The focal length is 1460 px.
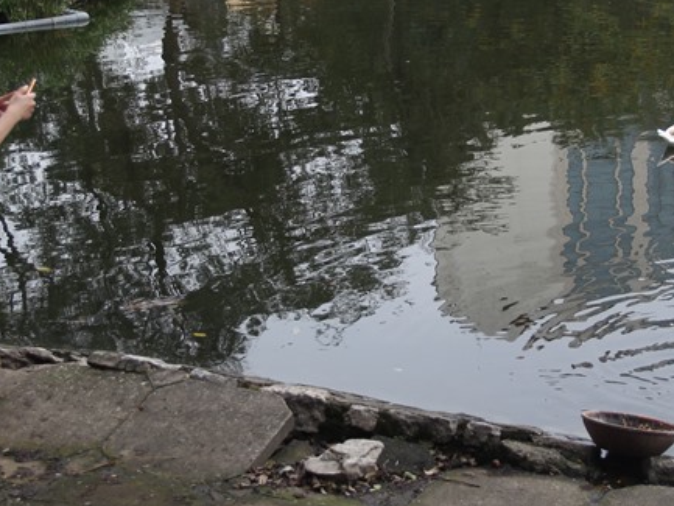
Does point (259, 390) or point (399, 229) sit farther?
point (399, 229)

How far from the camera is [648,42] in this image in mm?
16268

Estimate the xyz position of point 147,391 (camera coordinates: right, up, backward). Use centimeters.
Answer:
(-90, -65, -693)

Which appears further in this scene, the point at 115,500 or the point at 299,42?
the point at 299,42

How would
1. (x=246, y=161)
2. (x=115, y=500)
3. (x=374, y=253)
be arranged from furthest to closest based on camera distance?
(x=246, y=161) > (x=374, y=253) > (x=115, y=500)

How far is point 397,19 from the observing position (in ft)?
60.0

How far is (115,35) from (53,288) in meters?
9.13

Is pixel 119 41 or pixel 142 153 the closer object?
pixel 142 153

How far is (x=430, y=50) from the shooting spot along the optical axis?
638 inches

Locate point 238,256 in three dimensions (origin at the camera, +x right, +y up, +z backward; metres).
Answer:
(-0.66, -0.02, -9.86)

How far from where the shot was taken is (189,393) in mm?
6874

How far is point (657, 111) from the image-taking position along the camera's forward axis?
43.6 ft

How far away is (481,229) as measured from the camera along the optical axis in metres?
10.2

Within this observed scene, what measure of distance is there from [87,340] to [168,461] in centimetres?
254

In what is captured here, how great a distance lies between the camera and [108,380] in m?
7.07

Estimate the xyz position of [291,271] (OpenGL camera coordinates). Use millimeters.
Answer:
(-296, -121, -9556)

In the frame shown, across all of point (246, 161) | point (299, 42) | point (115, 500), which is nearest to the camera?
point (115, 500)

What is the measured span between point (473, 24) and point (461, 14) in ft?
2.37

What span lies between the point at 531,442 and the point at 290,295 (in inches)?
123

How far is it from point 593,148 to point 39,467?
23.2ft

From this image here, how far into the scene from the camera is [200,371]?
23.7 ft

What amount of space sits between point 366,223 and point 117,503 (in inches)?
192

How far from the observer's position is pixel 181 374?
713 cm
